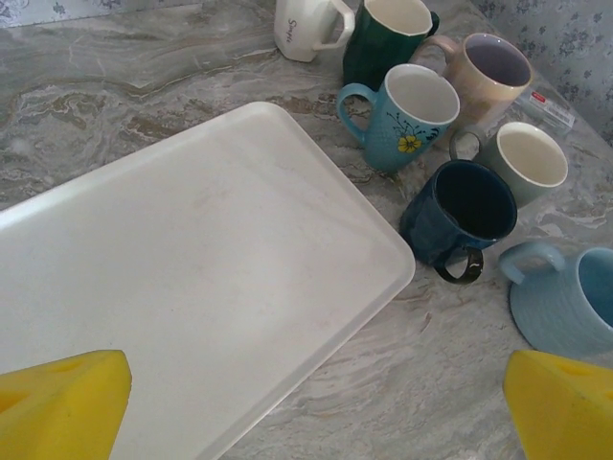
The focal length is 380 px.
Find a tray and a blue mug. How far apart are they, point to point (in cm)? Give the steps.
Tray: pixel (192, 279), depth: about 34.1 cm
Blue mug: pixel (570, 302), depth: about 34.6 cm
Difference across the image: about 34.9 cm
Depth difference = 34.6 - 34.1 = 0.5 cm
Straight-line distance = sqrt(difference across the image^2 + depth difference^2) = sqrt(34.9^2 + 0.5^2) = 34.9 cm
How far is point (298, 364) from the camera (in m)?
0.33
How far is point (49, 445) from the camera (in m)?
0.07
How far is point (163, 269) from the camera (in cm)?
33.8
